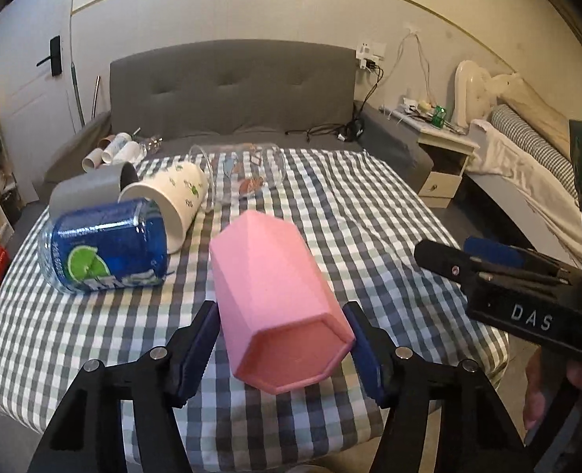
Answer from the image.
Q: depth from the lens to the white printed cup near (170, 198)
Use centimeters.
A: 17.5
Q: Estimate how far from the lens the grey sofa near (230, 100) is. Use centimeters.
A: 92.8
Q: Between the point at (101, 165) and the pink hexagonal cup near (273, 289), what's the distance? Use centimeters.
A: 105.7
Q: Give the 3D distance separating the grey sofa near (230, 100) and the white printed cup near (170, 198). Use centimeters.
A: 96.0
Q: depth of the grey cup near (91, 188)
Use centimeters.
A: 17.3
